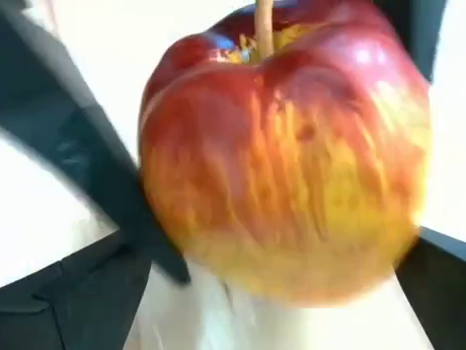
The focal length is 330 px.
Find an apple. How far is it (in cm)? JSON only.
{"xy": [280, 152], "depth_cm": 6.1}
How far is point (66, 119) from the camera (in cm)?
6.4
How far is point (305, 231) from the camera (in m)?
0.07
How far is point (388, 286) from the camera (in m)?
0.14
